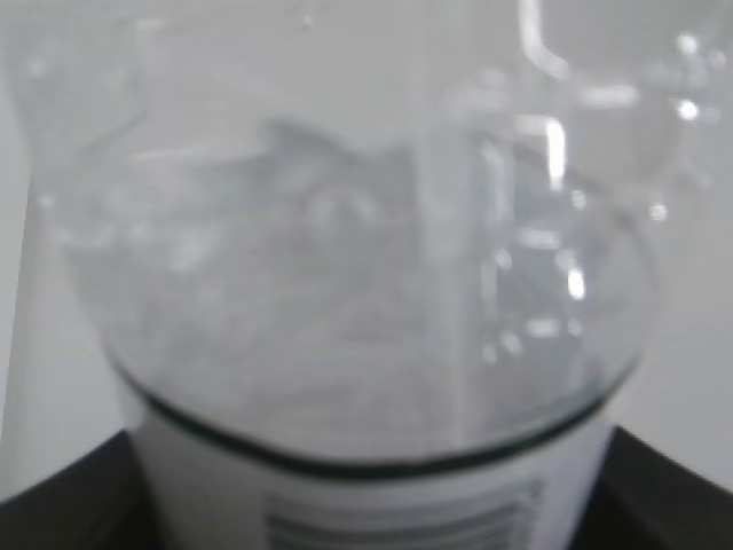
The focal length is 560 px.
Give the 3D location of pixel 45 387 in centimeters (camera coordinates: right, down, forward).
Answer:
(-22.4, 9.3, 39.3)

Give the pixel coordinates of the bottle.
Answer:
[367, 288]

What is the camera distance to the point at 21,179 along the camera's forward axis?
0.459 m

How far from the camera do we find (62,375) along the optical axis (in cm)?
39.2

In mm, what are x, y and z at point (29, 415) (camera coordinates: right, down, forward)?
(-233, 111, 389)

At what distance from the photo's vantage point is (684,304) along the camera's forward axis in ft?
0.935

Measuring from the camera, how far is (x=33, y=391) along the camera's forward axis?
0.393m

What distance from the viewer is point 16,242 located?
444 millimetres

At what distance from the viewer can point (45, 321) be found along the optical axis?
1.325 feet

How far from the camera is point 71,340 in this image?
0.394m

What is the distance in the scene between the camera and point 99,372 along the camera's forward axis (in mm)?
383
